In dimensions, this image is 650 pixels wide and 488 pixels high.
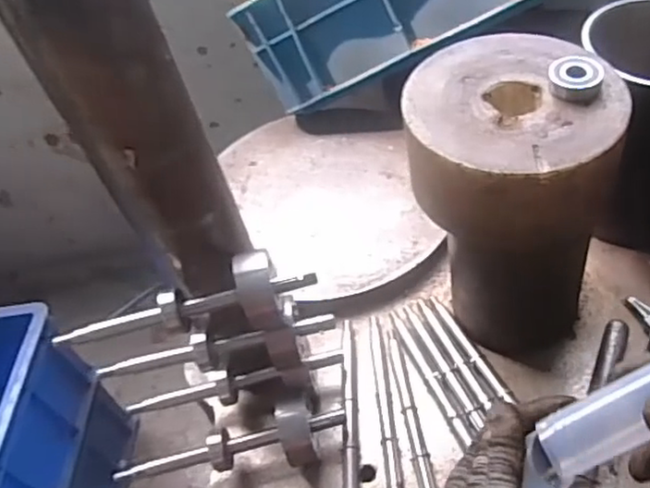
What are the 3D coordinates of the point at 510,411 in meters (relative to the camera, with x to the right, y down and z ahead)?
(0.108, 0.097, 0.356)

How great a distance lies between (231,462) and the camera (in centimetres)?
49.3

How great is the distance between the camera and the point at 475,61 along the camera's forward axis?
43.7 centimetres

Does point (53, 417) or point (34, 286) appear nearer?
point (53, 417)

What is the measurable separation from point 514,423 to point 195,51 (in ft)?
2.671

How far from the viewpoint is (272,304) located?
43.1 centimetres

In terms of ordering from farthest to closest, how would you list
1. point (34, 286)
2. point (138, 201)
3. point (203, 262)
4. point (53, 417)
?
point (34, 286) → point (53, 417) → point (203, 262) → point (138, 201)

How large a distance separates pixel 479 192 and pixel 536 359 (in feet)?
0.675

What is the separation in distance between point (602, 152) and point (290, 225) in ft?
1.118

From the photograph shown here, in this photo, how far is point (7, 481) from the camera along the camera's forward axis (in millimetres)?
767

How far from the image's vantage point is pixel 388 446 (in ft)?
1.604

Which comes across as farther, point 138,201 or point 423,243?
point 423,243

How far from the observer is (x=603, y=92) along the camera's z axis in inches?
15.51

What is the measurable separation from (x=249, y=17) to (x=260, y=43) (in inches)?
1.06

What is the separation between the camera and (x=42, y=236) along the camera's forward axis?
136.2 centimetres

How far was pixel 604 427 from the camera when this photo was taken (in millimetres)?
337

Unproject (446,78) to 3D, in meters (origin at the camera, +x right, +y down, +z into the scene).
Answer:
(0.084, -0.112, 0.430)

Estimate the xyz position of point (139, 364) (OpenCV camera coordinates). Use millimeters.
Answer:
(-125, 87, 499)

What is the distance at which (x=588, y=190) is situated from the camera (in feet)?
1.246

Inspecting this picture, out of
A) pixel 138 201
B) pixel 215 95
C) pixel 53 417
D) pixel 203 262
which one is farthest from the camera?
pixel 215 95

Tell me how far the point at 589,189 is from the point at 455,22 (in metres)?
0.330

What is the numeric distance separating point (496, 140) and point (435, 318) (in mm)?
216
